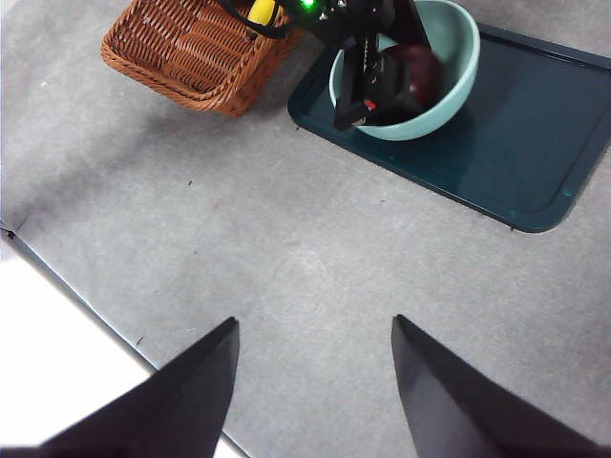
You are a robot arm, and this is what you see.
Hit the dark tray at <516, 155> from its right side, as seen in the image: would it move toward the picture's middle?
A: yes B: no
A: yes
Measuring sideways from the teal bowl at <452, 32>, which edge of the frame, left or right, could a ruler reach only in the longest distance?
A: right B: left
B: left
